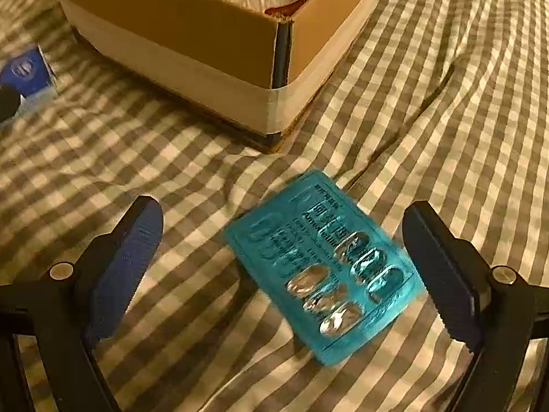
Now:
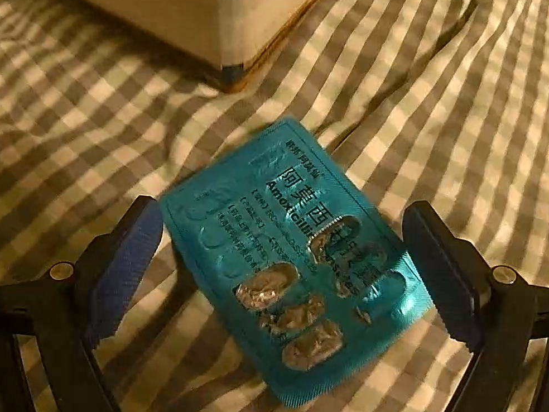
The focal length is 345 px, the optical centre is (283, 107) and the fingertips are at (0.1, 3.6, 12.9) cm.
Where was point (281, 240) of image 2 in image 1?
[316, 250]
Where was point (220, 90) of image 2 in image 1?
[261, 151]
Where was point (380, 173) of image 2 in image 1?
[381, 204]
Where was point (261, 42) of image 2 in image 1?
[293, 116]
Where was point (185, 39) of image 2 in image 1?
[239, 116]
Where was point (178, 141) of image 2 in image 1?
[235, 188]
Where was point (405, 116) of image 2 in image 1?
[398, 164]
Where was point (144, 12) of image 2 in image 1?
[203, 94]
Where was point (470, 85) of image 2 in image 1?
[447, 136]
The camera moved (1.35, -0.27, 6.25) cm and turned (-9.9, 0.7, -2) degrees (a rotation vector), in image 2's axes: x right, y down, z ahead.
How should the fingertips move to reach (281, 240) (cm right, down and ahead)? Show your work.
Same point in image 1: (316, 250)
Lens distortion: too large to triangulate
Depth by eye ~ 11.8 cm
Right of the camera ~ 0.0 cm
Down from the camera ~ 4.8 cm
Offset = (right, down, depth) - fingertips = (0.0, 4.8, 11.8) - (0.1, 3.6, 12.9) = (-0.1, 1.2, -1.1) cm
Between the fingers? yes
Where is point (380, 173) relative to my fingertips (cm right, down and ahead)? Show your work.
Same point in image 1: (381, 204)
Lens distortion: too large to triangulate
Depth by eye ~ 14.0 cm
Right of the camera ~ 4.1 cm
Down from the camera ~ 2.8 cm
Offset = (right, down, depth) - fingertips = (4.1, 2.8, 14.0) - (0.1, 3.6, 12.9) = (4.0, -0.8, 1.1) cm
Between the fingers? maybe
